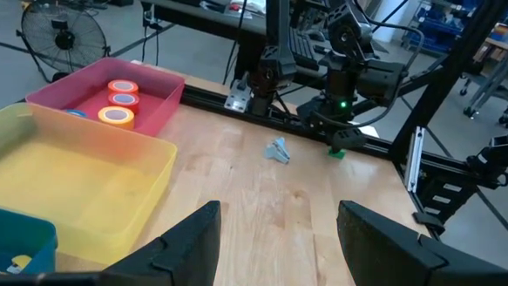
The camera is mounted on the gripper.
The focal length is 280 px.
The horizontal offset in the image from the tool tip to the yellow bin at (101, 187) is 9.2 inches to the left.
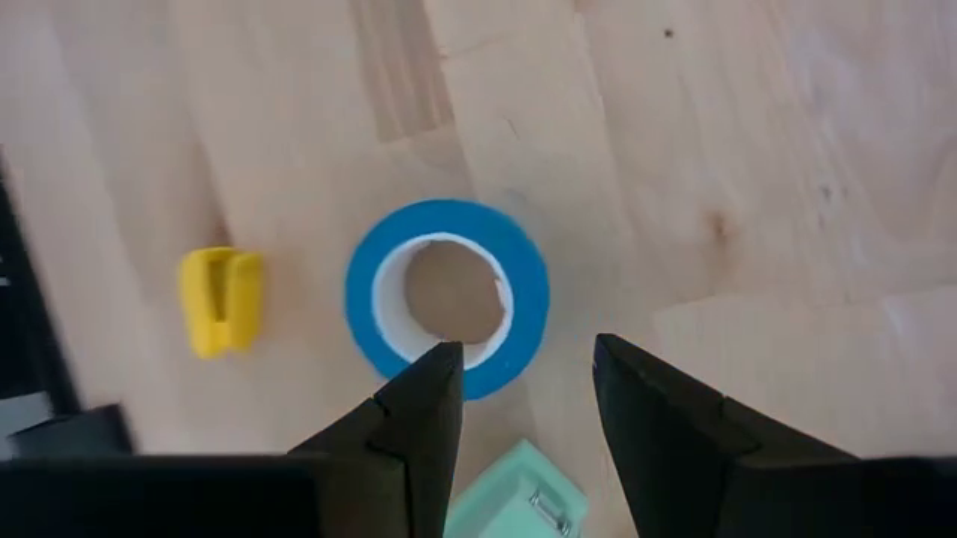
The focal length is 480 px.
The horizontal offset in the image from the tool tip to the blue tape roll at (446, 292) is 0.9 inches to the left.
